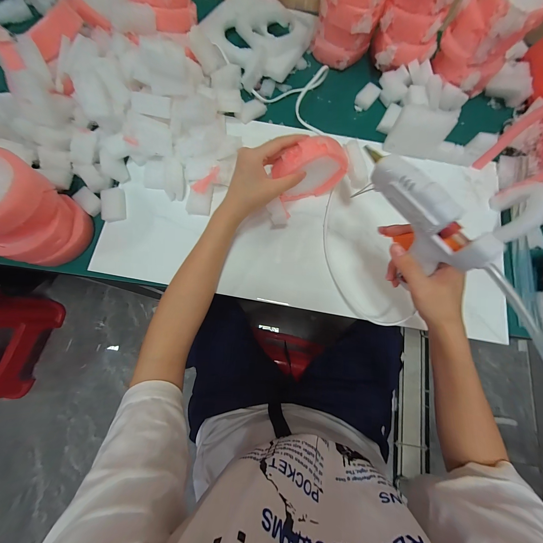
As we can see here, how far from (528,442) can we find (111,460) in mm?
1500

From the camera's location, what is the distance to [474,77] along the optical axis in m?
0.393

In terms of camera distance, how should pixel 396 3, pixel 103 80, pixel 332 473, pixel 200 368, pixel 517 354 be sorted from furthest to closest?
1. pixel 517 354
2. pixel 200 368
3. pixel 396 3
4. pixel 103 80
5. pixel 332 473

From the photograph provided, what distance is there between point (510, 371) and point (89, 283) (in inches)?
73.69

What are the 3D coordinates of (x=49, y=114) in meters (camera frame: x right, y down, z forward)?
(-0.300, -0.211, 0.322)

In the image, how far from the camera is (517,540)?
7.47 inches

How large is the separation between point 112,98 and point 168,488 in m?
0.462

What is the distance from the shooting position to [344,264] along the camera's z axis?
1.144 feet

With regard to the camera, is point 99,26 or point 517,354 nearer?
point 99,26

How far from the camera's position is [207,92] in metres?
0.331

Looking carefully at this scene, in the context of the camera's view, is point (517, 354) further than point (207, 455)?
Yes

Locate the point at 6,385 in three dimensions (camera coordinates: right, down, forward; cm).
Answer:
(-99.6, 42.8, 88.7)

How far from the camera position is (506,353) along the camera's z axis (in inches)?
40.63

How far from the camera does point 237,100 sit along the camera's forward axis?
1.210ft

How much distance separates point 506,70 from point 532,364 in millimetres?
1172

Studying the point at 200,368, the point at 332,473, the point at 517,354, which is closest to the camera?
the point at 332,473

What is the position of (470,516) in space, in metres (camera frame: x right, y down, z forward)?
(0.173, 0.213, 0.205)

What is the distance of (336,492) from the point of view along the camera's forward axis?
247 mm

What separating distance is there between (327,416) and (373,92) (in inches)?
23.55

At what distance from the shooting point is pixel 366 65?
44.6cm

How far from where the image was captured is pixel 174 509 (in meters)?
0.200

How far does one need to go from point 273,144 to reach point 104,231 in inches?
10.70

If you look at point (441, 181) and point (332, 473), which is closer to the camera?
point (332, 473)
